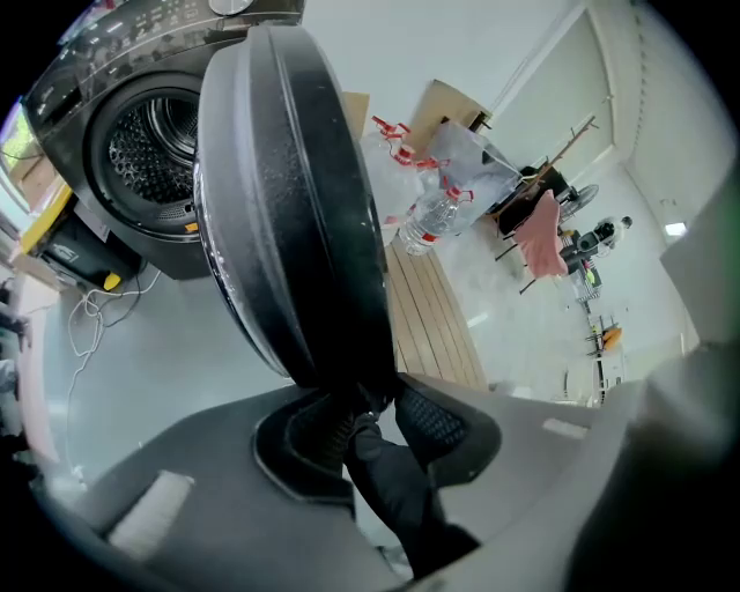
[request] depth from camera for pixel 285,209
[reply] Its depth is about 5.5 centimeters.
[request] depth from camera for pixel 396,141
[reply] Its depth is about 52.4 centimeters.
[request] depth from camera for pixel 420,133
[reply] Its depth is about 94.5 centimeters.
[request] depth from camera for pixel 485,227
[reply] Its depth is about 203.7 centimeters.
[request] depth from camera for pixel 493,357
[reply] Its depth is about 172.3 centimeters.
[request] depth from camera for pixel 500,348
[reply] Its depth is about 182.4 centimeters.
